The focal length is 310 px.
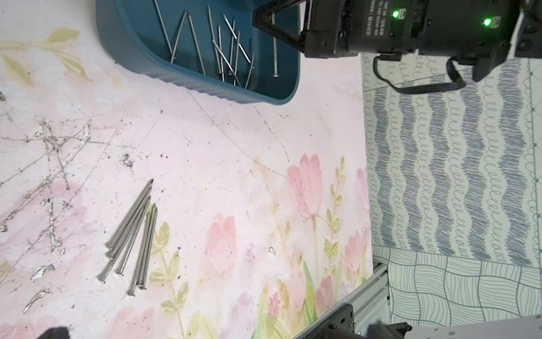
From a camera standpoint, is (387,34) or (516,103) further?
(516,103)

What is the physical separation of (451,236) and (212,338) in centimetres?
57.9

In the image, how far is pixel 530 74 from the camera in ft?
2.099

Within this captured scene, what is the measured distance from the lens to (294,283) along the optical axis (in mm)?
500

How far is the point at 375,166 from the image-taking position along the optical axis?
2.673 ft

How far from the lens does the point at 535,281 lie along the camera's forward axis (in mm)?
662

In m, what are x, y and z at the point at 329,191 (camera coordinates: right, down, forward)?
(0.101, 0.038, 0.599)

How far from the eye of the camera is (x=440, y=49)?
0.265 meters

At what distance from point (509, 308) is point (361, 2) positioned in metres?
0.674

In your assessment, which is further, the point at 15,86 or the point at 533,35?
the point at 533,35

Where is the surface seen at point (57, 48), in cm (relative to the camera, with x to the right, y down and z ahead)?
(-17.6, -9.3, 23.0)

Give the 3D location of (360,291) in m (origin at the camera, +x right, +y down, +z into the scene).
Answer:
(0.178, 0.237, 0.694)

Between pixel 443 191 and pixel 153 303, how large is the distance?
649mm

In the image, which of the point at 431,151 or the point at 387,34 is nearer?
the point at 387,34

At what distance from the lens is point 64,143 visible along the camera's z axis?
0.764ft

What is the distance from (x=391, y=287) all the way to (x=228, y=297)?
561mm

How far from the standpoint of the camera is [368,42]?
0.280m

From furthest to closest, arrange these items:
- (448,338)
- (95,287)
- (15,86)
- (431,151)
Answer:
(431,151)
(448,338)
(95,287)
(15,86)

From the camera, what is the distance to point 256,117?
17.19 inches

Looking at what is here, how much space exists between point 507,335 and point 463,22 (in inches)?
11.54

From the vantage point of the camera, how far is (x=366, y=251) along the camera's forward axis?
2.377 feet

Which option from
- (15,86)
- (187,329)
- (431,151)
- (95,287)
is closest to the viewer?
(15,86)

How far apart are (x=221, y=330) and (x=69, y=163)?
254 mm
